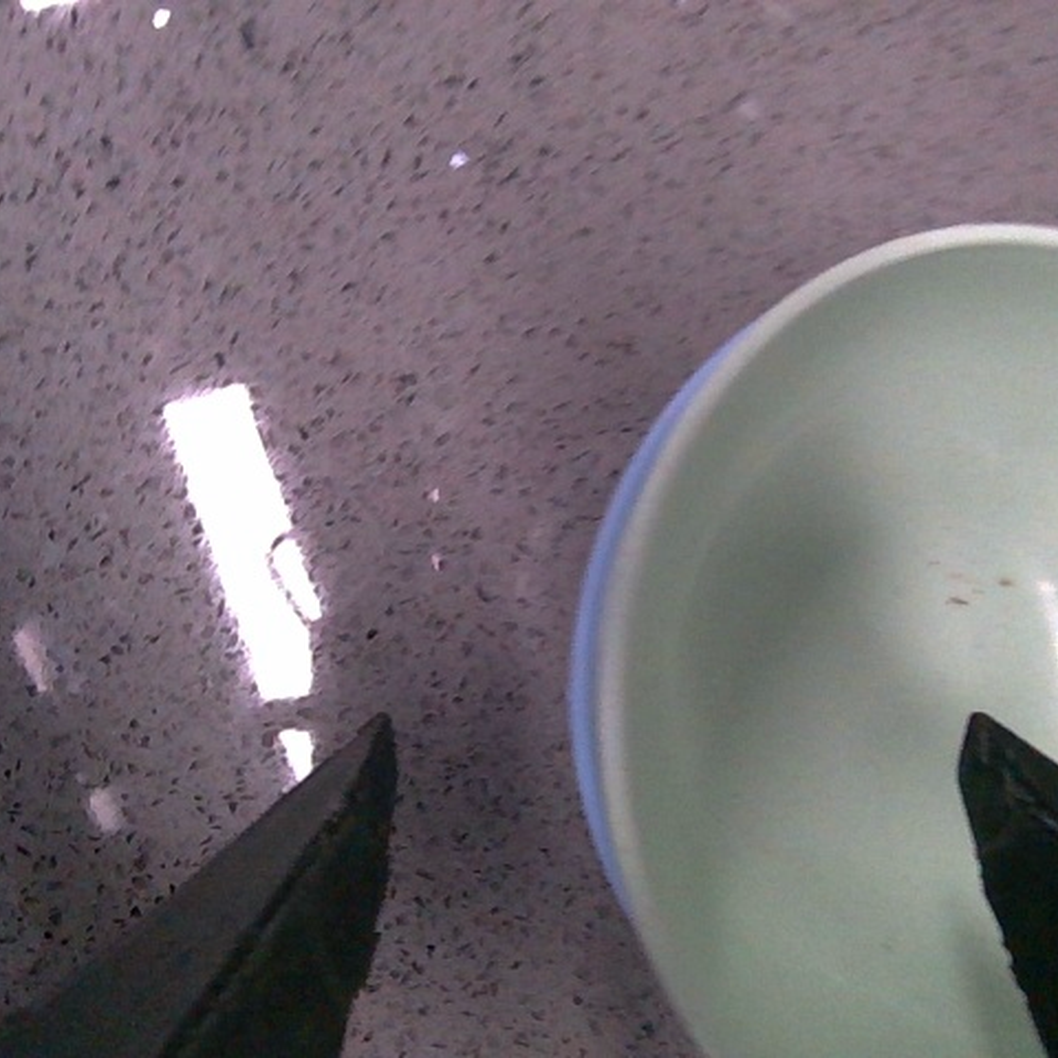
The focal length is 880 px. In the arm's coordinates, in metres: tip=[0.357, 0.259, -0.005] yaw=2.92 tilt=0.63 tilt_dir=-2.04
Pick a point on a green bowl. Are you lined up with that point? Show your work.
Green bowl: at (981, 474)
Spot straight below the gripper: (640, 727)
Offset right in the image ≈ 0.078 m
Offset up in the image ≈ 0.042 m
Image right, in the arm's axes = (cos(yaw), sin(yaw)) = (cos(2.92), sin(2.92)) = (-0.976, 0.220)
Image up, in the arm's axes = (-sin(yaw), cos(yaw)) = (-0.220, -0.976)
Move = offset right × image right + offset up × image up = 0.078 × (-0.976, 0.220) + 0.042 × (-0.220, -0.976) = (-0.085, -0.024) m
New position = tip + move = (0.357, 0.259) + (-0.085, -0.024) = (0.272, 0.235) m
Length of the move = √((-0.085)² + (-0.024)²) = 0.088 m
Lined up (within 0.02 m)? 0.088 ≥ 0.02, so no
